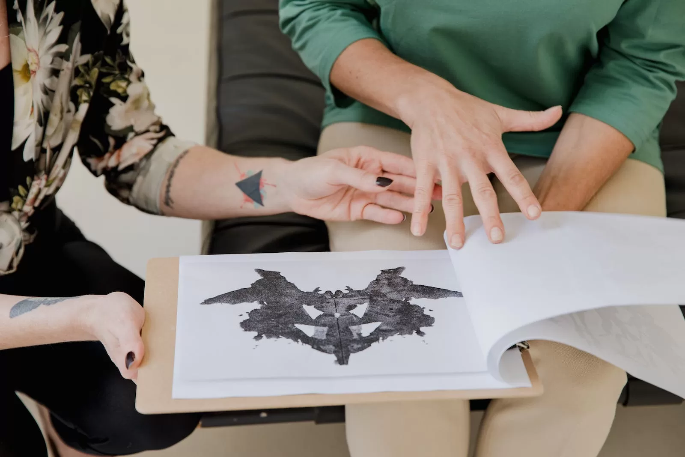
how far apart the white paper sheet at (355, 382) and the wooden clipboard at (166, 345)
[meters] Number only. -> 0.160
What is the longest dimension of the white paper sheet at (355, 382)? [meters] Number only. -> 0.284
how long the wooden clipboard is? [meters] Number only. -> 0.317
